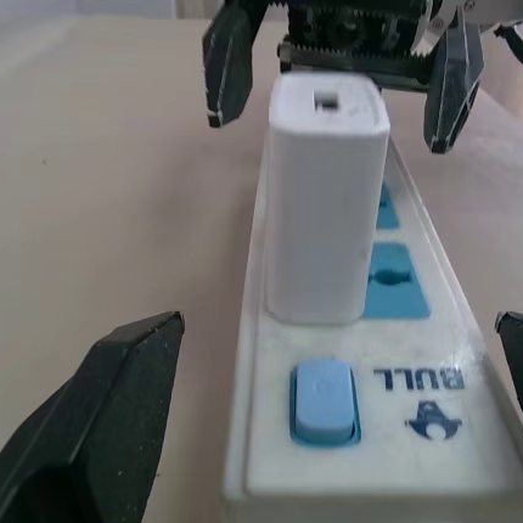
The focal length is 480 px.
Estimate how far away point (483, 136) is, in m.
0.32
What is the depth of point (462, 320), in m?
0.12
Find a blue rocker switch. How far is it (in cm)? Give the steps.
Position in the image: (324, 416)
Endpoints: (291, 402), (355, 402)
Apparent size = 355 - 291 = 64 px
Actual size ~ 1.3 cm
Depth = focal length * actual size / apparent size = 480 * 1.3 / 64 = 9.8 cm
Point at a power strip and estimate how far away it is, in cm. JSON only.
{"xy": [434, 473], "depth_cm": 8.6}
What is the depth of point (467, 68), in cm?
15.9
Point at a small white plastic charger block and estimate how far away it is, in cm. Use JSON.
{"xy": [330, 127], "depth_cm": 9.5}
